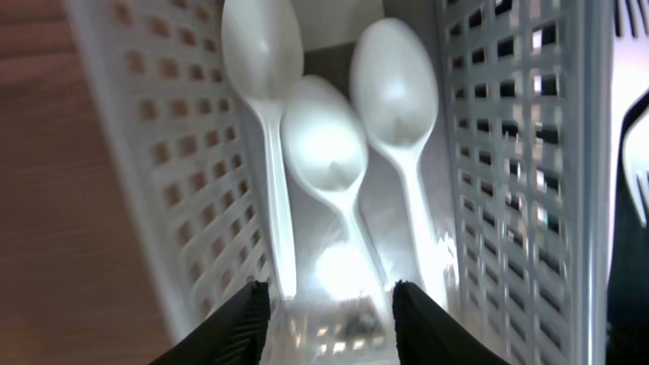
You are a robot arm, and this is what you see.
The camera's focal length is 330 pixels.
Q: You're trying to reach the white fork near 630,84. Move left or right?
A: Right.
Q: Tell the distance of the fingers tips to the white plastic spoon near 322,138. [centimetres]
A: About 7.7 cm.
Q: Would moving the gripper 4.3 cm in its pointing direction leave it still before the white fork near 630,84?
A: Yep.
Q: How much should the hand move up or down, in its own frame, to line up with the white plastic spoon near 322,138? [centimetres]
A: 2.5 cm up.
